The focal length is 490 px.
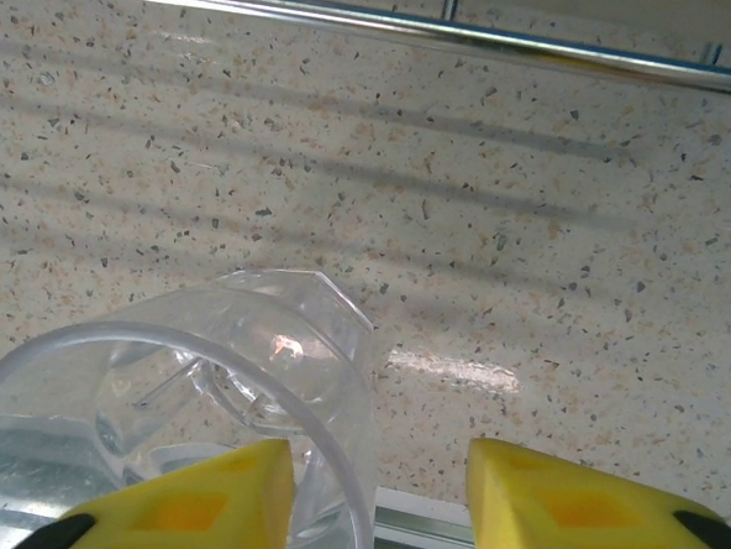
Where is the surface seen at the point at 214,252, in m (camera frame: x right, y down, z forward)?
(-0.053, -0.007, 0.170)

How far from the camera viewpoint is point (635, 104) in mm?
141

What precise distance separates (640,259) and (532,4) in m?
0.083

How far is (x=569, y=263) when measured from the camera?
0.154 meters

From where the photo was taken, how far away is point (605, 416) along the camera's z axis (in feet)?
0.537

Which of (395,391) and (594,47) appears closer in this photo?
(594,47)

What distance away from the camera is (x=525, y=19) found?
0.458 ft

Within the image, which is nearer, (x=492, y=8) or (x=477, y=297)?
(x=492, y=8)

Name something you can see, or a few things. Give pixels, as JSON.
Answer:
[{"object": "clear cup", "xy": [211, 392]}]

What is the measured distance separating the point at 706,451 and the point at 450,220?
0.120 metres

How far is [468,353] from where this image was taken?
16.6 centimetres

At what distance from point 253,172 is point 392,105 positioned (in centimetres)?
5.0

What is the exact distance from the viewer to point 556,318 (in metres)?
0.158

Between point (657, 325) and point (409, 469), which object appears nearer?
point (657, 325)

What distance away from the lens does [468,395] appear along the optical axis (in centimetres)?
16.9

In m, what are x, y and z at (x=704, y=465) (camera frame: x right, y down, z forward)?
(0.118, 0.066, 0.163)

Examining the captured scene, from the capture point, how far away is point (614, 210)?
148 millimetres

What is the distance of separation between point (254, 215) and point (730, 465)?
0.184m
